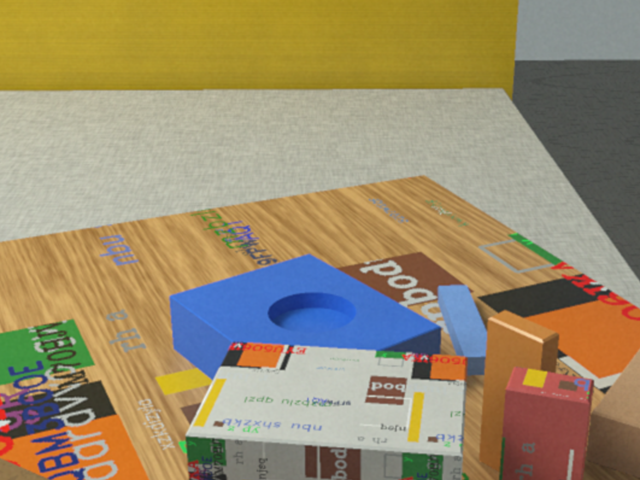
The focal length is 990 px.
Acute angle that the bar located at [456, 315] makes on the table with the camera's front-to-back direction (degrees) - 3 degrees
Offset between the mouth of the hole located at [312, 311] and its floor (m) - 0.008 m
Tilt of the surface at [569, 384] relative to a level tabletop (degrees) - 0 degrees
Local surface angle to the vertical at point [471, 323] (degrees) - 90 degrees
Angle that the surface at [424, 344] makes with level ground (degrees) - 90 degrees
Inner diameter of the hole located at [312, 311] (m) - 0.039 m
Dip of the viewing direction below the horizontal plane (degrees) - 23 degrees
